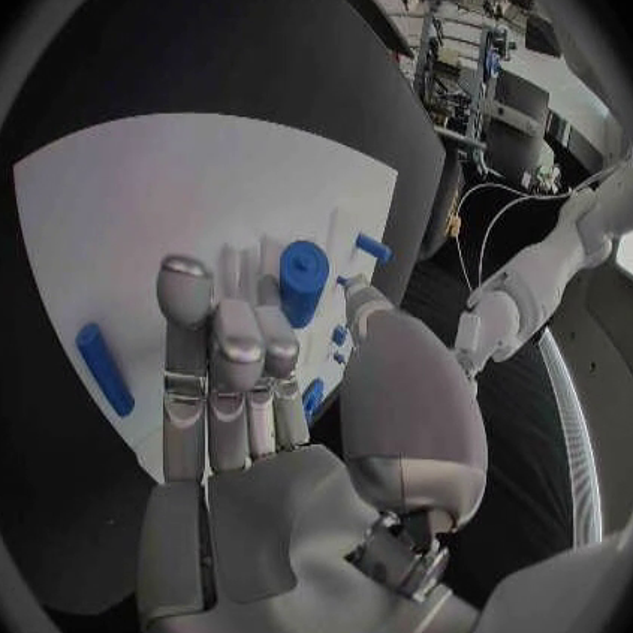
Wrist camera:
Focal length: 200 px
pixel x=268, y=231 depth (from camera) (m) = 0.145
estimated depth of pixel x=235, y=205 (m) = 0.116
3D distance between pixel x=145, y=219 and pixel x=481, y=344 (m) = 0.404
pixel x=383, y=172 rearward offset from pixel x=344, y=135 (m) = 0.075
